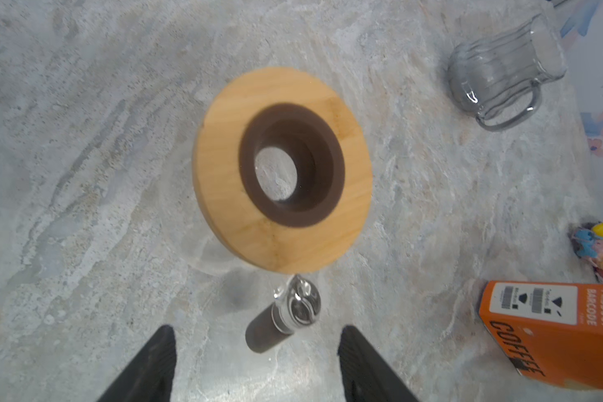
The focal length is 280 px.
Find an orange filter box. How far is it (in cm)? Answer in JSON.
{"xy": [554, 324], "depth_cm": 28.4}
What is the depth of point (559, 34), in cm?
58.1
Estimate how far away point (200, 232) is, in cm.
23.9
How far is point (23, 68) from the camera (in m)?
0.209
